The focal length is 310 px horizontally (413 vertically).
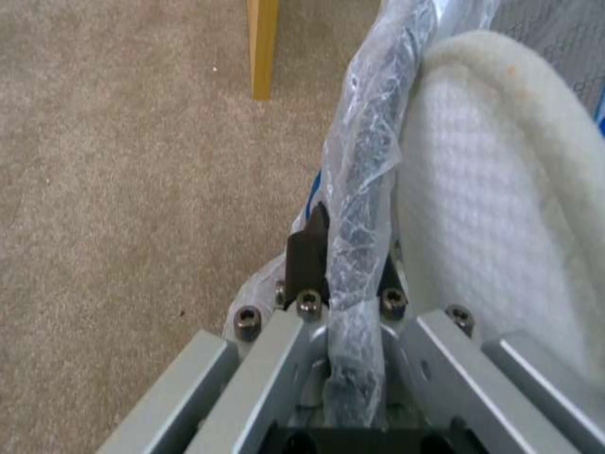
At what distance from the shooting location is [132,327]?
310 mm

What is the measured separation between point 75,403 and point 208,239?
16.9 cm

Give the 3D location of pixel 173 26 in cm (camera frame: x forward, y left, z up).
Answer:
(49.3, 20.7, 24.4)

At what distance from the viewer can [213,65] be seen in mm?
475

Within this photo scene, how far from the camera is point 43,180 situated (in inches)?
13.91

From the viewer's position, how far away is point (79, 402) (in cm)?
27.8

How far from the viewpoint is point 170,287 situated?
1.091 feet

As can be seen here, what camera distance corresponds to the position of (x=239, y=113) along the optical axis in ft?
1.466

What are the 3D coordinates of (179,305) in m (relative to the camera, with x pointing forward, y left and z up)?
(0.327, 0.131, -0.061)

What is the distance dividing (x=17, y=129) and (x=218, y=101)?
0.242 meters

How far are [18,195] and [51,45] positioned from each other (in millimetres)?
194

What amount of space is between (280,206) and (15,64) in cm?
38.5

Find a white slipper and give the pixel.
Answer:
[497,189]

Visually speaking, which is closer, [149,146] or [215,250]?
[215,250]

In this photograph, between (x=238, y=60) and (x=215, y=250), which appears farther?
(x=238, y=60)

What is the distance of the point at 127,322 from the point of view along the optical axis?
0.311 m

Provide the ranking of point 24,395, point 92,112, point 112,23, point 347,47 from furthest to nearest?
point 347,47 → point 112,23 → point 92,112 → point 24,395

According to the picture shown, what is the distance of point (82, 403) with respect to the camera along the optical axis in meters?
0.278
